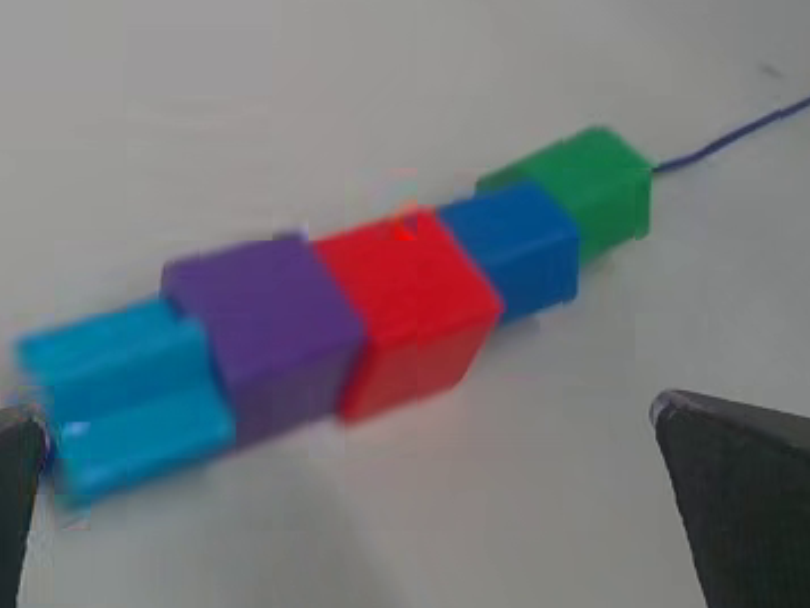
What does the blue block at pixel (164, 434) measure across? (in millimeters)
Just about 13 millimeters.
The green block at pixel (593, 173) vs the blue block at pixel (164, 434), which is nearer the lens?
The blue block sits closer.
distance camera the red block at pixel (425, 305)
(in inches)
I'd estimate 7.0 inches.
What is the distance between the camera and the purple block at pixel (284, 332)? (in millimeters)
That's 169 millimeters.
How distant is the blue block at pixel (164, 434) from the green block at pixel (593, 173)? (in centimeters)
Close to 12.2 centimeters.
